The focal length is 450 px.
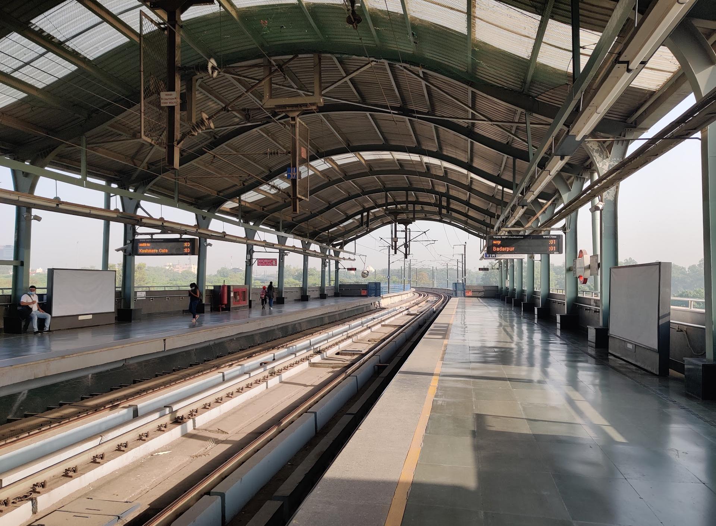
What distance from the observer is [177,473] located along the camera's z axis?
5688mm

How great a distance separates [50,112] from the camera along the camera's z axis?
44.0 feet

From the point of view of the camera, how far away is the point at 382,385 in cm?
1073

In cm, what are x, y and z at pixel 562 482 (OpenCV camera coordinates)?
(175, 188, 388)

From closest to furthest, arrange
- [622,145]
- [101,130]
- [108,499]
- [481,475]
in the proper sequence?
1. [481,475]
2. [108,499]
3. [622,145]
4. [101,130]

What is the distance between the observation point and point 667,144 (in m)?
5.99

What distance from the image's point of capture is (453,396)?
676cm

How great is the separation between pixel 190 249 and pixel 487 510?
1637 cm

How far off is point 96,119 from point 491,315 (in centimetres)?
1874

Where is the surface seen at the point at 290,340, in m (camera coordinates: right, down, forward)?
(-2.63, 3.02, 17.75)

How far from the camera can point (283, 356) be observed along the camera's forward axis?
1391 cm

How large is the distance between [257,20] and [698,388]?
40.7 ft

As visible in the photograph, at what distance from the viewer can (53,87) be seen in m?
12.4

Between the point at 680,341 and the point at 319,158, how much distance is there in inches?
654

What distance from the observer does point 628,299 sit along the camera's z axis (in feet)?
30.6

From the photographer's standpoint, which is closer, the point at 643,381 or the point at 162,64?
the point at 643,381

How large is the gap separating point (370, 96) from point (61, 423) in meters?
13.6

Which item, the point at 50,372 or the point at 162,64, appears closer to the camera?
the point at 50,372

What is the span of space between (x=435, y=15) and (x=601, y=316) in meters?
8.50

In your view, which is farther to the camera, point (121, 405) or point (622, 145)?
point (622, 145)

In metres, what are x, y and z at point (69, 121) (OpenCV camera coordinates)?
(-8.96, -4.40, 14.12)

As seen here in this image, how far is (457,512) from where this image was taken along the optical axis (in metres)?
3.39

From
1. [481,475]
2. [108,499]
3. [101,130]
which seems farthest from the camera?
[101,130]
